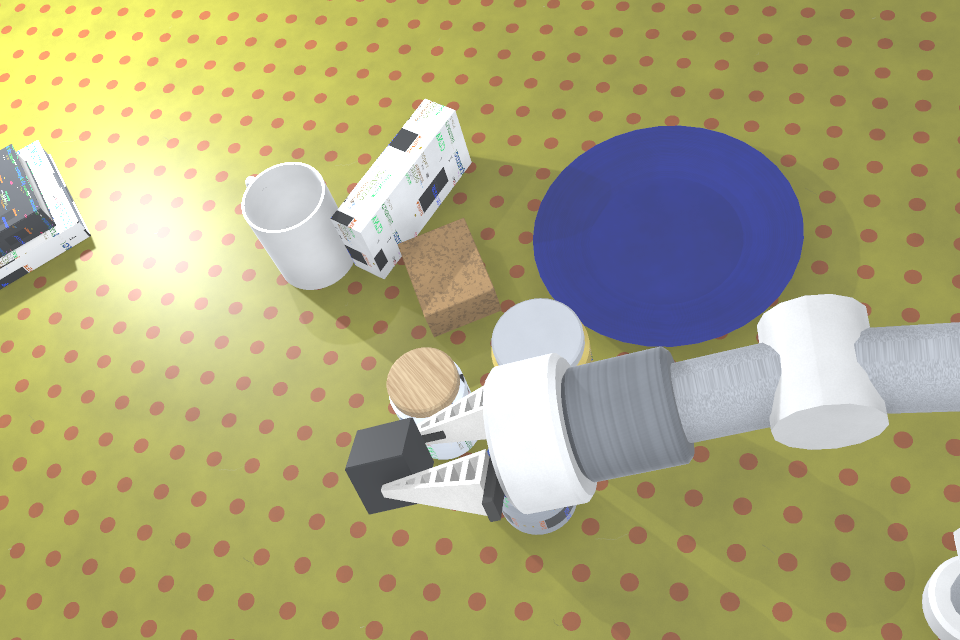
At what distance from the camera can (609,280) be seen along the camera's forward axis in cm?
102.2

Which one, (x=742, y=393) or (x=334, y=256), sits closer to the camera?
(x=742, y=393)

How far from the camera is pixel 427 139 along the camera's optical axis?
104.7cm

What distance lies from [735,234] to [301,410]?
0.469 m

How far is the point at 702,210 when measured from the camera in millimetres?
1043

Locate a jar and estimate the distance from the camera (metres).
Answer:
(427, 392), 0.879 metres

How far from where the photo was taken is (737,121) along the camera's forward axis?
3.593 feet

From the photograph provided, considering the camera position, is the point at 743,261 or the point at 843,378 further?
the point at 743,261

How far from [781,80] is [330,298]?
1.782 ft

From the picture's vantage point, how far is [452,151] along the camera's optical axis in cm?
109.0

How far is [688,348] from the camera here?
97.3 centimetres

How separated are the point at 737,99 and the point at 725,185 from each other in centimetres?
12.2

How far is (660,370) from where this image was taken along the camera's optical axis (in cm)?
50.2

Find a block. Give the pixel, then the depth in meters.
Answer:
(386, 461), 0.544 meters

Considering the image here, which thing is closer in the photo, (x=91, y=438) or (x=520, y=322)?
(x=520, y=322)

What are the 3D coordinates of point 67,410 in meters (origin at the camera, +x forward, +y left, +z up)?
(1.074, 0.435, -0.095)

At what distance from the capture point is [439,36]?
1.244 m

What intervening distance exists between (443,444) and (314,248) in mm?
253

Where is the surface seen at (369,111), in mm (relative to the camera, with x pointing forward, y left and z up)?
(1204, 131, 246)
